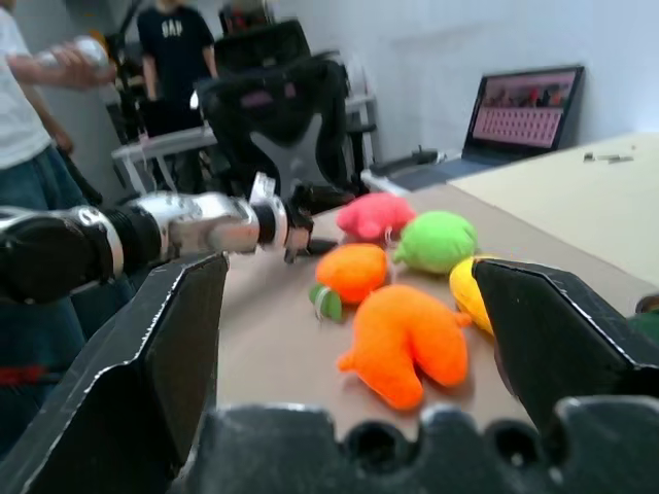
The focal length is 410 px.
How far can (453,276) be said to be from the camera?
1.246 ft

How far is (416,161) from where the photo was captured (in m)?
1.18

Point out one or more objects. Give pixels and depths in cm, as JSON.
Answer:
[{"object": "toy", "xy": [373, 215], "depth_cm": 53.5}]

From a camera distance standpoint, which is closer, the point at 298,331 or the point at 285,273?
the point at 298,331

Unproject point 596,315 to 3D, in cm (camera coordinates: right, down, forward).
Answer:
(4.3, 1.1, 6.4)

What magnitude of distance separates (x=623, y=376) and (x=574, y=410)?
1.5 centimetres

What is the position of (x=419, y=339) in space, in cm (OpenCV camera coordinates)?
(7.1, 7.0, 30.5)

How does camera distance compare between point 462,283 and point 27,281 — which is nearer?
point 27,281

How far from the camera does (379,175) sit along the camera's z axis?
115.9 centimetres

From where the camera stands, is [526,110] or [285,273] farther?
[526,110]

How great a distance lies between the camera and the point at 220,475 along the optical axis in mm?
42

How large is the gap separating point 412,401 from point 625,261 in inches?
11.24

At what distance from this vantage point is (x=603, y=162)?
699 millimetres

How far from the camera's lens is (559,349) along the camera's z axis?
70 mm

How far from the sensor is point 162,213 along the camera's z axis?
38.5cm

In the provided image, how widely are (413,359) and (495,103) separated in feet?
3.10

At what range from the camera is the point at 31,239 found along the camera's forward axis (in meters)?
0.28

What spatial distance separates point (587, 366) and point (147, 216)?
0.37 meters
